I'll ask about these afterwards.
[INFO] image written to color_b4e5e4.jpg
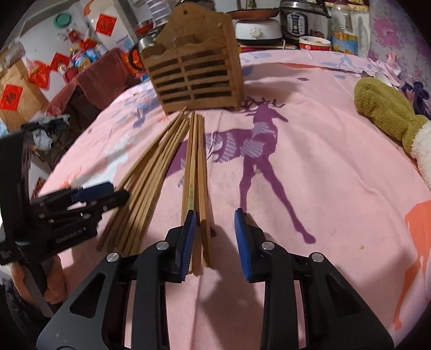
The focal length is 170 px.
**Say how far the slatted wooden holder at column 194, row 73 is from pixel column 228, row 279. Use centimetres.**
about 25.5 centimeters

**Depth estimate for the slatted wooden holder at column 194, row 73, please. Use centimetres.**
about 21.3 centimeters

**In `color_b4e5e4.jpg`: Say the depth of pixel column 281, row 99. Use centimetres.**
about 22.7 centimeters

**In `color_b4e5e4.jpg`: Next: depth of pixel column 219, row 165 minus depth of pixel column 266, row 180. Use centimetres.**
about 2.6 centimeters

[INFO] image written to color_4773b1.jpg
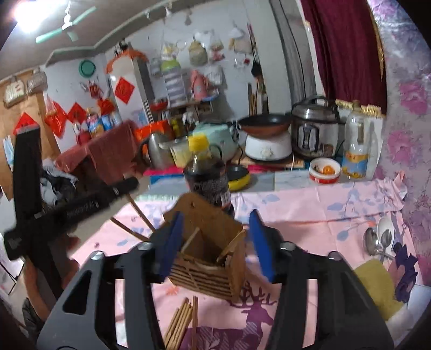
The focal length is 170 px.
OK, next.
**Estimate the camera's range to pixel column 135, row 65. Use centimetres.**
about 176.4 centimeters

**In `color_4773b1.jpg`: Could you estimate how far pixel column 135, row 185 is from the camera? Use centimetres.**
about 18.4 centimeters

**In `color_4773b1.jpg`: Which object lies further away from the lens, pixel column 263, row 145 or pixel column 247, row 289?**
pixel column 263, row 145

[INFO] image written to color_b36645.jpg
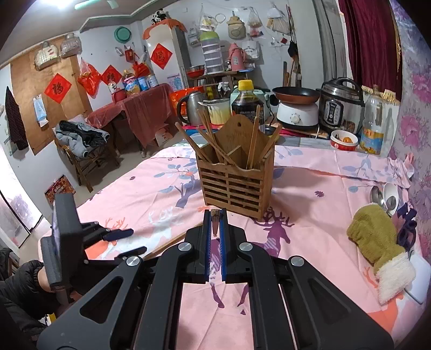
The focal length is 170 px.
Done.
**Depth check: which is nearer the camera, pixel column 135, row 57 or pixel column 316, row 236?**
pixel column 316, row 236

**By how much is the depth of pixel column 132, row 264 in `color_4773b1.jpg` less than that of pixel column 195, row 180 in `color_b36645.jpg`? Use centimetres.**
39.9 centimeters

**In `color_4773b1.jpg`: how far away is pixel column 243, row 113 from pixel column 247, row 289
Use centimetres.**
about 221.4 centimeters

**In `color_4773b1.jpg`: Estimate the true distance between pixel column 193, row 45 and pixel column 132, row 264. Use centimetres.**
about 244.4 centimeters

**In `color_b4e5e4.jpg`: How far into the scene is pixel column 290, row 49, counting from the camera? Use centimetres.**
about 52.4 centimeters

